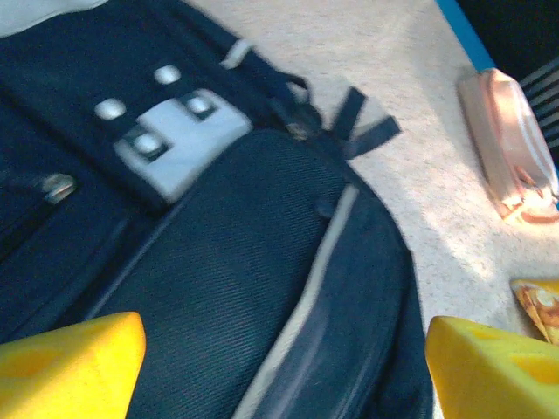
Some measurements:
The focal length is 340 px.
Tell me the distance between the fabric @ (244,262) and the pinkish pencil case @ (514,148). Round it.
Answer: about 44 centimeters
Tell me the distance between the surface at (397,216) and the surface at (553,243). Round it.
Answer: about 27 centimeters
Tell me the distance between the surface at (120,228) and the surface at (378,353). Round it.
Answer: about 19 centimeters
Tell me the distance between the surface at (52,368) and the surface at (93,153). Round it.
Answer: about 18 centimeters
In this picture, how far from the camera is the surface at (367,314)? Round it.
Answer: about 24 centimeters
